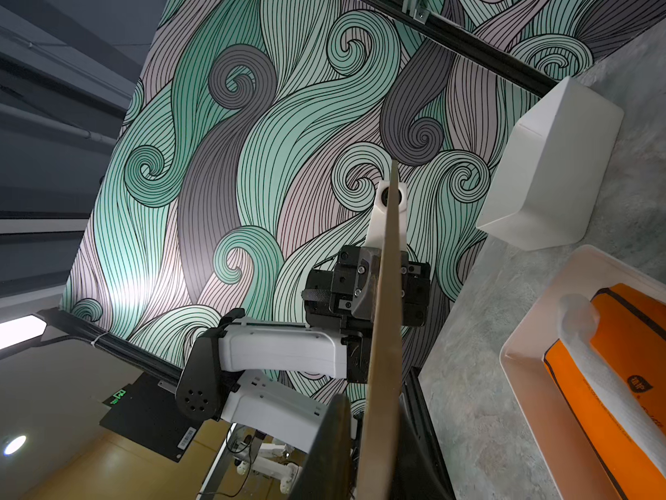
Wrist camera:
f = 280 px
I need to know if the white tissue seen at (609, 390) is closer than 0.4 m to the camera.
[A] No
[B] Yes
B
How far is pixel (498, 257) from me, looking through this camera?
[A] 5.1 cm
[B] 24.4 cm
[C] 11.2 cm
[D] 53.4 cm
D
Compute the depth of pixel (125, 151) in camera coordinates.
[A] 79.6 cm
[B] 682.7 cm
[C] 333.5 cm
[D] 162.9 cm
A
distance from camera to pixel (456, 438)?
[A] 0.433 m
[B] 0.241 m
A
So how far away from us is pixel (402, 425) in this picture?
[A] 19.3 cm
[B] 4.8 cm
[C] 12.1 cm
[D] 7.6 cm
D
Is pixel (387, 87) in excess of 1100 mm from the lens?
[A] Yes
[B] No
B
